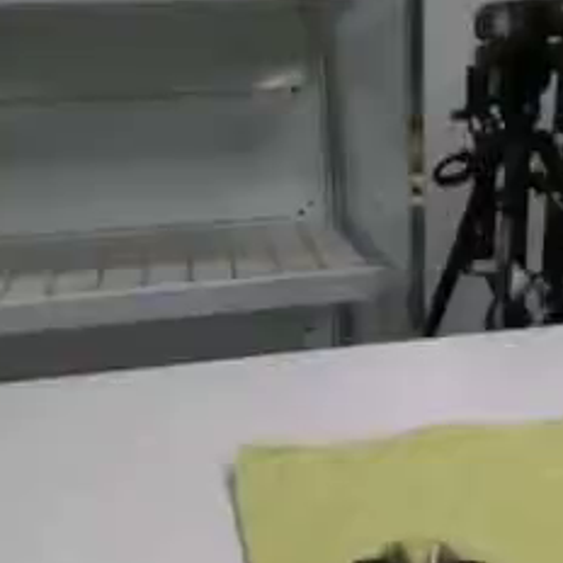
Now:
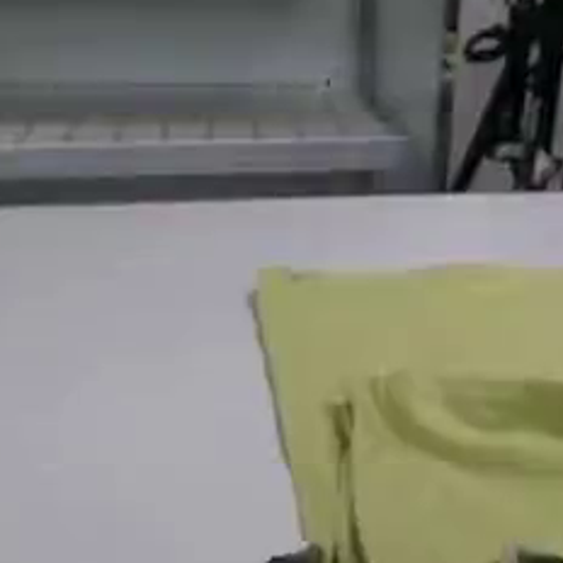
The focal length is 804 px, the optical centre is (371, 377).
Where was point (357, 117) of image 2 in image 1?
[335, 248]
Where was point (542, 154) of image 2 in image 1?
[517, 268]
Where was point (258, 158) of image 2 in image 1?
[238, 297]
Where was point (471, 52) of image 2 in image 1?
[440, 176]
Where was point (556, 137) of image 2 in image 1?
[530, 252]
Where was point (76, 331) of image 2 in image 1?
[54, 532]
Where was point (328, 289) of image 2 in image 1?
[312, 462]
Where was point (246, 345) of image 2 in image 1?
[230, 537]
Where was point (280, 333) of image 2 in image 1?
[264, 520]
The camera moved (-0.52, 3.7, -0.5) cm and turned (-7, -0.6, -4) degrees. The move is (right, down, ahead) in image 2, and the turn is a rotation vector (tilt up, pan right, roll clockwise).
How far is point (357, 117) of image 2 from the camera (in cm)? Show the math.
In image 1: (335, 248)
Lens distortion: small
With the camera's turn undone = (335, 248) rotated by (7, 0.6, 4) degrees = (355, 143)
Shift in y = 143 − 117 = 26 px
Pixels from centre = 143 − 377 = -234 px
Depth = (focal length × move down − pixels from centre × move ahead) / shift = (804 × 3.7 − (-234) × (-0.5)) / 26 = (2974.8 − 117) / 26 = 2857.8 / 26 = 109.9 cm
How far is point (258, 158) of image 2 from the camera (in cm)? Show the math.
In image 1: (238, 297)
Lens distortion: small
With the camera's turn undone = (238, 297) rotated by (7, 0.6, 4) degrees = (253, 187)
Shift in y = 187 − 158 = 29 px
Pixels from centre = 187 − 377 = -190 px
Depth = (focal length × move down − pixels from centre × move ahead) / shift = (804 × 3.7 − (-190) × (-0.5)) / 29 = (2974.8 − 95) / 29 = 2879.8 / 29 = 99.3 cm
